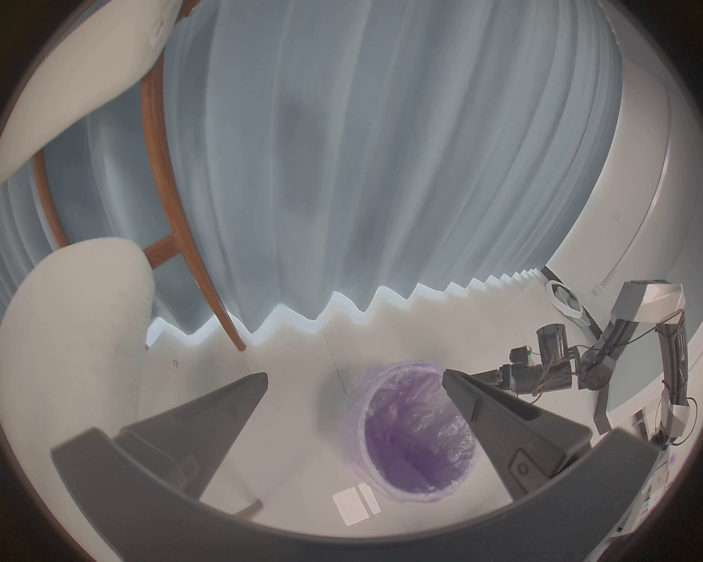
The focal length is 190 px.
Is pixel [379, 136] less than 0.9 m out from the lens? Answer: yes
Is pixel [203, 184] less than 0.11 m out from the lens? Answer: no
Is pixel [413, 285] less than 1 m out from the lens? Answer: yes
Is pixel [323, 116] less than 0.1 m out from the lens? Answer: no
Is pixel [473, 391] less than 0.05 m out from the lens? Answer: no
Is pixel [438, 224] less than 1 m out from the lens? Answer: yes
